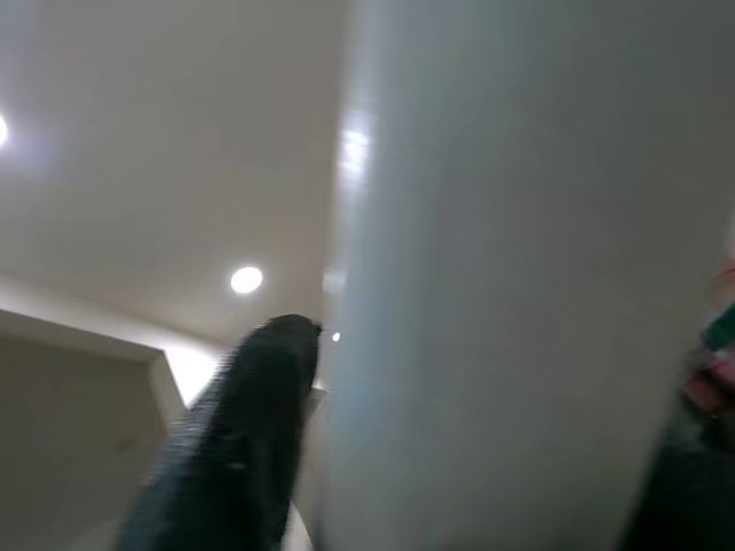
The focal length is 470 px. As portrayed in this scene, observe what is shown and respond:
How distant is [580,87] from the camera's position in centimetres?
4.9

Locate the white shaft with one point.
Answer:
[517, 276]

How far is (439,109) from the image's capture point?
0.049 m

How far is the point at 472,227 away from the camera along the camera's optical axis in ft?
0.169

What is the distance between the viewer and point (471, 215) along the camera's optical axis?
0.051m

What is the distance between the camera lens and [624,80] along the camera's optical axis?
0.165 feet

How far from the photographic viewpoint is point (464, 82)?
0.048m

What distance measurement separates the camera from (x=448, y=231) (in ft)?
0.172

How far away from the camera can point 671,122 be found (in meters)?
0.051

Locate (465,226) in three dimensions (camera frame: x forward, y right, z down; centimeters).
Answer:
(5.2, 1.0, -0.5)
